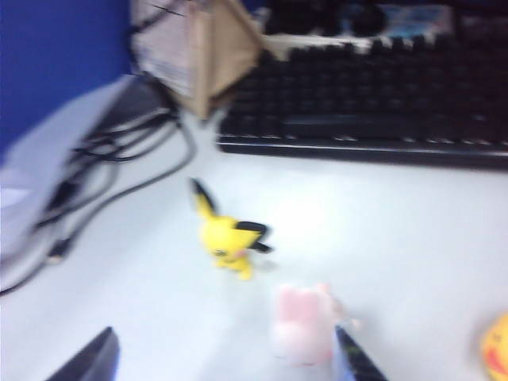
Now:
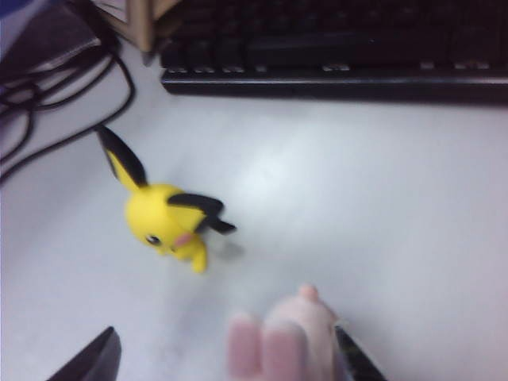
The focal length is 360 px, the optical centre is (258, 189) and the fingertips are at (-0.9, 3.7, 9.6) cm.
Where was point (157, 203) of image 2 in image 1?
[224, 228]
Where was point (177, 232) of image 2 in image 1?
[237, 248]
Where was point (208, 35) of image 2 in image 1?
[254, 112]
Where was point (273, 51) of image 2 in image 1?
[300, 125]
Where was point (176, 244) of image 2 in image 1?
[236, 256]
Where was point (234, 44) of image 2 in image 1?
[272, 120]
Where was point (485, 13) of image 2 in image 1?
[449, 105]
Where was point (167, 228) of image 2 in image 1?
[230, 244]
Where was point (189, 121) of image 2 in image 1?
[236, 172]
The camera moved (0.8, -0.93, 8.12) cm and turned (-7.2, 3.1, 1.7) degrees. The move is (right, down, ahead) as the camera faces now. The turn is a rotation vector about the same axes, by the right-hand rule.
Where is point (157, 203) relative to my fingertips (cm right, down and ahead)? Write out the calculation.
Match in image 1: (224, 228)
Lens distortion: small
Without the rotation = (224, 228) rotated by (7.2, -3.1, -1.7) degrees = (205, 184)
Parallax in x = 205 − 157 = 48 px
Pixels from centre = 205 − 258 = -53 px
Depth = (focal length × move right − pixels from centre × move ahead) ÷ parallax = (360 × 0.8 − (-53) × 8.12) ÷ 48 = (288 − (-430.36)) ÷ 48 = 718.36 ÷ 48 = 15.0 cm
Right of the camera = (x − centre x) × depth ÷ focal length = (157 − 258) × 15.0 ÷ 360 = -4.2 cm
Down from the camera = (y − centre y) × depth ÷ focal length = (203 − 189) × 15.0 ÷ 360 = 0.6 cm
From the fingertips = (right, down, depth) − fingertips = (-4.2, 0.6, 15.0) − (-0.9, 3.7, 9.6) = (-3.3, -3.1, 5.4) cm
Would closing now pinch that exact spot? no
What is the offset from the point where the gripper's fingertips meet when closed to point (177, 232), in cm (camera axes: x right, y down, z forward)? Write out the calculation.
Match in image 1: (237, 248)
Lens distortion: small
Without the rotation = (237, 248) rotated by (7.2, -3.1, -1.7) degrees = (219, 203)
Parallax in x = 219 − 177 = 42 px
Pixels from centre = 219 − 258 = -39 px
Depth = (focal length × move right − pixels from centre × move ahead) ÷ parallax = (360 × 0.8 − (-39) × 8.12) ÷ 42 = (288 − (-316.68)) ÷ 42 = 604.68 ÷ 42 = 14.4 cm
Right of the camera = (x − centre x) × depth ÷ focal length = (177 − 258) × 14.4 ÷ 360 = -3.2 cm
Down from the camera = (y − centre y) × depth ÷ focal length = (232 − 189) × 14.4 ÷ 360 = 1.7 cm
From the fingertips = (right, down, depth) − fingertips = (-3.2, 1.7, 14.4) − (-0.9, 3.7, 9.6) = (-2.3, -2.0, 4.8) cm
Would closing now pinch that exact spot? no
